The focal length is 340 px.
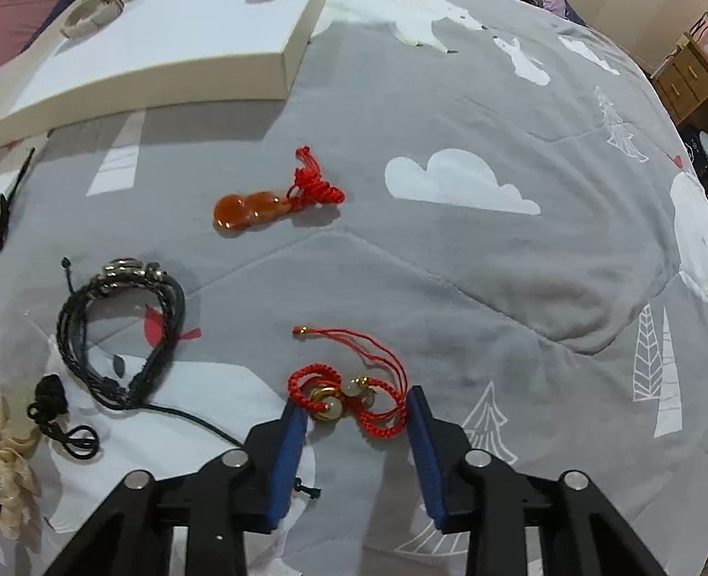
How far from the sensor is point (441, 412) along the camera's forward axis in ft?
0.410

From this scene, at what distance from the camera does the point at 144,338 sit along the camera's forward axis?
124 millimetres

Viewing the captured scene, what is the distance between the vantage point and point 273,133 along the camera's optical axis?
15.5 centimetres

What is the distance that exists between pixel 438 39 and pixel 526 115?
0.084 m

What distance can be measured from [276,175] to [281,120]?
0.119ft

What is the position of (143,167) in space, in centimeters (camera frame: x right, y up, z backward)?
(-11.2, 6.6, -14.7)

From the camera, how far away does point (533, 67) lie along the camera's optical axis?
18.8 cm

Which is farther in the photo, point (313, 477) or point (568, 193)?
point (568, 193)

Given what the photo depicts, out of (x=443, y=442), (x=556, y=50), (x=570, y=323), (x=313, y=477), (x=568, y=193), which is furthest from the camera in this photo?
(x=556, y=50)

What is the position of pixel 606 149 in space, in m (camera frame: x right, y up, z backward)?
(0.176, 0.100, -0.173)

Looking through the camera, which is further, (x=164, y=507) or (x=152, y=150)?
(x=152, y=150)

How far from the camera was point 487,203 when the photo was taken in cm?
15.2

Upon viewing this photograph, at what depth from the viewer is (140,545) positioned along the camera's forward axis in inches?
1.64

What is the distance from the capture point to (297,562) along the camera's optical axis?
0.104 m

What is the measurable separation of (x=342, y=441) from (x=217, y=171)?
0.134 metres

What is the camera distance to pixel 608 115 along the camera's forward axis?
184mm

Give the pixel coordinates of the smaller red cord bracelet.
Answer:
[347, 394]

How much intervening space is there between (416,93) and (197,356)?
17.6 cm
